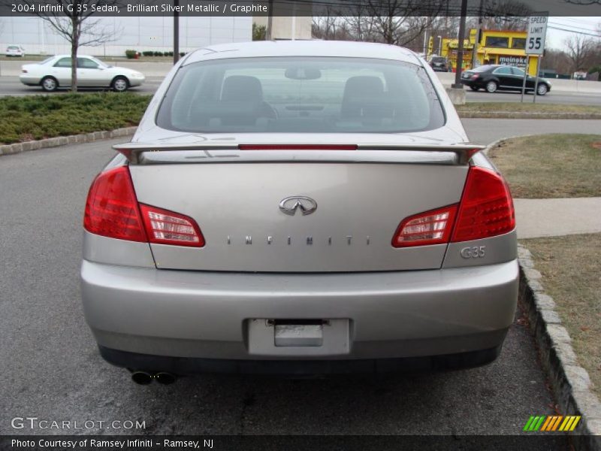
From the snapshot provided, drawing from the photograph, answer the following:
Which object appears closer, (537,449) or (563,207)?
(537,449)

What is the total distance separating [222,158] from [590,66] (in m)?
87.1

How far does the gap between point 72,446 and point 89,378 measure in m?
0.61

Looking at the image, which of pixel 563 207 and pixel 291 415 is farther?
pixel 563 207

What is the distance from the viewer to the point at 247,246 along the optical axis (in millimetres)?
2471

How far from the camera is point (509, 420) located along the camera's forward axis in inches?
117

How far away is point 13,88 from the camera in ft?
82.3

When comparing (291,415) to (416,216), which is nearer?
(416,216)

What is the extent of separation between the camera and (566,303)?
4020 millimetres

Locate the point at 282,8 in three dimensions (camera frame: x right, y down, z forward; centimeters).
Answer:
(-135, -1591, 4631)

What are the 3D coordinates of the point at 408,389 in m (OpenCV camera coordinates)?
(0.56, 0.85, 3.27)

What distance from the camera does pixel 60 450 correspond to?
2.71 metres

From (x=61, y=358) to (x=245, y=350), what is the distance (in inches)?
61.2

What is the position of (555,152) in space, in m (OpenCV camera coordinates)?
(4.24, -1.21, 10.49)

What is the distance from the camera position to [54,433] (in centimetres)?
282

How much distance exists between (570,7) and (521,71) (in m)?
24.4

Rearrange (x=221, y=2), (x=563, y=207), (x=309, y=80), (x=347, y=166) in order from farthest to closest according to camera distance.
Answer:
(x=221, y=2) > (x=563, y=207) > (x=309, y=80) > (x=347, y=166)

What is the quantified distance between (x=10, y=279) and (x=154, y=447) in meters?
2.62

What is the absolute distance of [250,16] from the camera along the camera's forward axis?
2581 inches

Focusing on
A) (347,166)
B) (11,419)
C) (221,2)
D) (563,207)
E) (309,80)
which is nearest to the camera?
(347,166)

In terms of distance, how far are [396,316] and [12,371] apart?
7.08 ft

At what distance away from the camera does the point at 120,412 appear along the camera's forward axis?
2994 millimetres

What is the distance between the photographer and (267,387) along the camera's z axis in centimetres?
328
